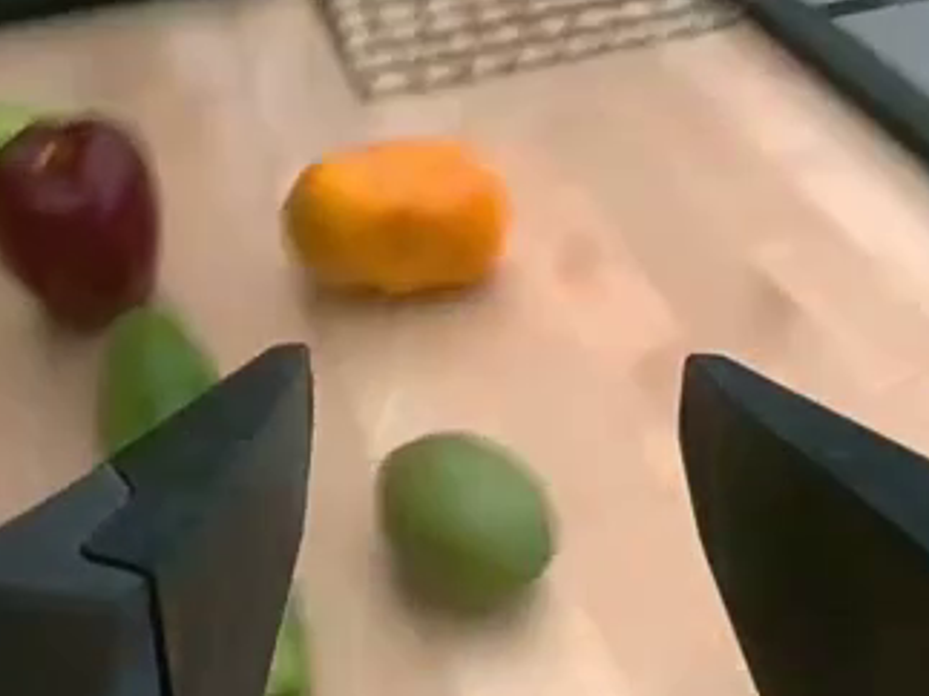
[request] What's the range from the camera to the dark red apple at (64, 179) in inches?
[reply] 13.6
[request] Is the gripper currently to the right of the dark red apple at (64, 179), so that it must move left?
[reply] Yes.
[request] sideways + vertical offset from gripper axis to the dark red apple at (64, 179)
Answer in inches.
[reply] 5.7 to the left, 1.9 down
